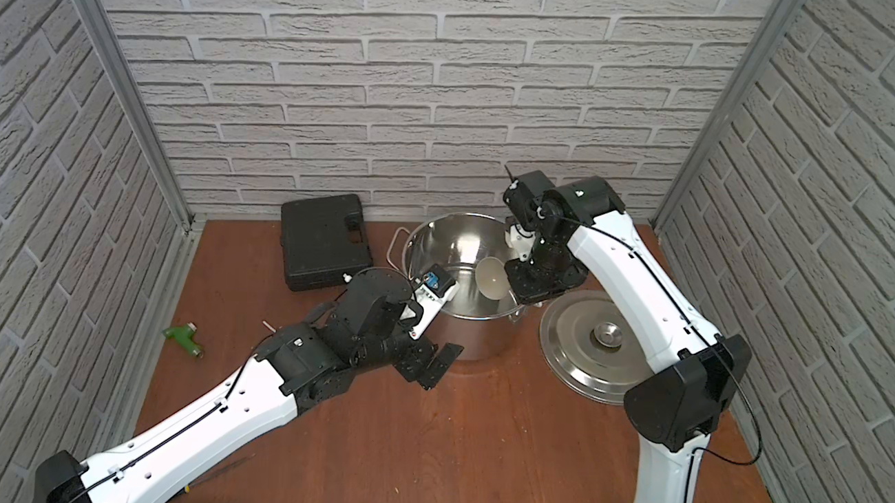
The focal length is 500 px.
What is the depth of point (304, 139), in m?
1.093
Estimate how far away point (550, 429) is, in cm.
90.8
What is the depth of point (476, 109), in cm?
104.1
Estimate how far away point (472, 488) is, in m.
0.838
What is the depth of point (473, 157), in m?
1.133
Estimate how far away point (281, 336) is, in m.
0.517
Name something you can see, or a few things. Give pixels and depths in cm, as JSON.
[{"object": "black plastic tool case", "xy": [314, 231], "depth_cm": 114.9}]
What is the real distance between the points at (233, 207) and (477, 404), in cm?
76.5
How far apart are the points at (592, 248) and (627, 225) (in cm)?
5.3
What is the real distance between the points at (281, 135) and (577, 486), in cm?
89.6
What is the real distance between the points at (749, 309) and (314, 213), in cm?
92.8
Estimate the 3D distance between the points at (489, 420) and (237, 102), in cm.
80.5
